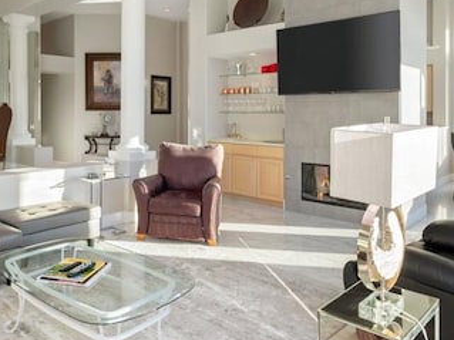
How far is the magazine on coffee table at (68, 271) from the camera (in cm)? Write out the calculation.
Opposite edges: (37, 278), (108, 262)
Physical span ≈ 40.6 cm
Span in pixels = √((108 − 37)² + (278 − 262)²) = 73 px
Focal length ≈ 440 px
Depth = focal length × physical span ÷ span in pixels = 440 × 40.6 ÷ 73 = 244.7 cm
